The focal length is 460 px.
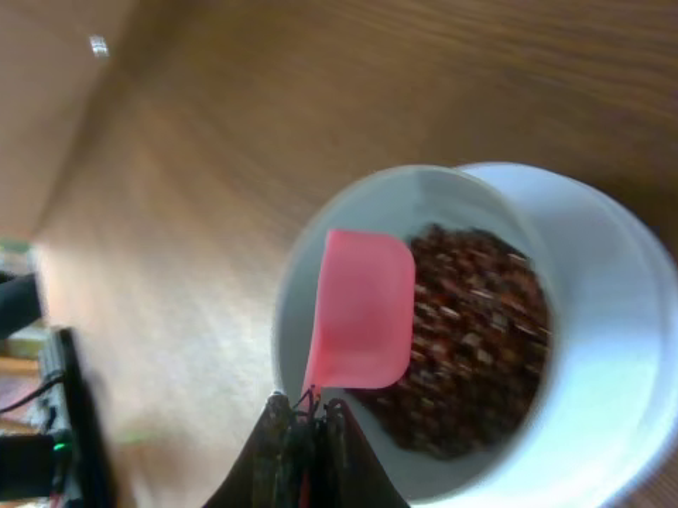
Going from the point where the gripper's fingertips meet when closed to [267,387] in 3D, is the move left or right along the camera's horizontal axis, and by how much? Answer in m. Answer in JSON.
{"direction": "left", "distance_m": 0.046}

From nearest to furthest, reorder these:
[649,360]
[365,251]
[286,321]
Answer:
1. [365,251]
2. [649,360]
3. [286,321]

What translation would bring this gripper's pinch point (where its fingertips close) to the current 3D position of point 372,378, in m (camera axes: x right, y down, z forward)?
(0.012, -0.007, 0.009)

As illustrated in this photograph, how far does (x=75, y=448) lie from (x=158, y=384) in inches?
5.30

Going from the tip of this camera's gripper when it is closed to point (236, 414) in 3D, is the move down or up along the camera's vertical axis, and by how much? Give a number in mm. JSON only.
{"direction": "down", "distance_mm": 86}

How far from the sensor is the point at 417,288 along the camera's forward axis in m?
0.204

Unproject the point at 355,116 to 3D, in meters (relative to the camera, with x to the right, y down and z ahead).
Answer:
(0.011, -0.099, 0.331)

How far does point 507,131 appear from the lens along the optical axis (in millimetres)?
250

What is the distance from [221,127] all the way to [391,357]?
407 mm

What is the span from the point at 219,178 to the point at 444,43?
24.0 cm

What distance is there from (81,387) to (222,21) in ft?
1.517

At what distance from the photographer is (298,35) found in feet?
1.323

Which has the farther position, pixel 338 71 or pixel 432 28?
pixel 338 71

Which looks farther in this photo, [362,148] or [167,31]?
[167,31]

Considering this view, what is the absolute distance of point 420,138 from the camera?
0.942 feet

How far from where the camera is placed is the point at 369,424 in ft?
0.654

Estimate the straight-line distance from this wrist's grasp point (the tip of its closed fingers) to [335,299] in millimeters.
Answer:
26

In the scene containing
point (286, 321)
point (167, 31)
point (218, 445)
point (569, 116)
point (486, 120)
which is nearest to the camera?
point (286, 321)

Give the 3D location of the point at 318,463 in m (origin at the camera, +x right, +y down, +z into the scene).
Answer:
(-0.004, 0.036, 0.077)

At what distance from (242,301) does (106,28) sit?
25.89 inches

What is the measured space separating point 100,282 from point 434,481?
53.5 centimetres

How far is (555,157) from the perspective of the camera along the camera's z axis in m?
0.229

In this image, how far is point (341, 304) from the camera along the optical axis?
4.11 inches

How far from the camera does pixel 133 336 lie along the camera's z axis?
0.480 meters

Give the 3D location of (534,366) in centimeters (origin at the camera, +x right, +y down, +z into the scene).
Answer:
(7.1, 4.1, 17.0)

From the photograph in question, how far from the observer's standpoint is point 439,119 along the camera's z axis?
281 millimetres

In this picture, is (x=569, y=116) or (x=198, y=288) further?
(x=198, y=288)
